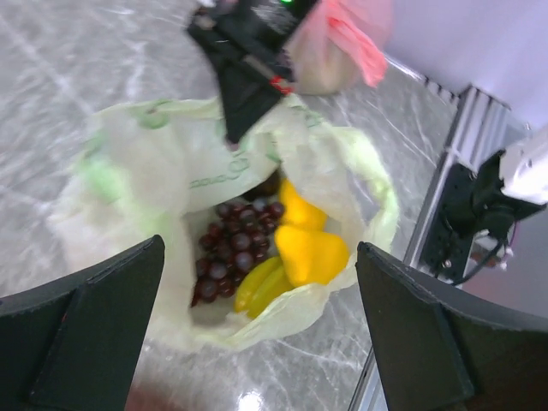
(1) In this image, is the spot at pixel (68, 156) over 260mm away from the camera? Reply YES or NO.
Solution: YES
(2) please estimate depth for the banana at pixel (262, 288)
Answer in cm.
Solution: 39.1cm or so.
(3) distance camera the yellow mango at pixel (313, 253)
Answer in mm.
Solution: It's roughly 383mm from the lens.
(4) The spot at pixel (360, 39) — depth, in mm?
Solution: 440mm or so.
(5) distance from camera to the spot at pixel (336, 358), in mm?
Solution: Roughly 431mm from the viewpoint.
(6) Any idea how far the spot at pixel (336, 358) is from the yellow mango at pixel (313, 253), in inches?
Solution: It comes to 6.1in.
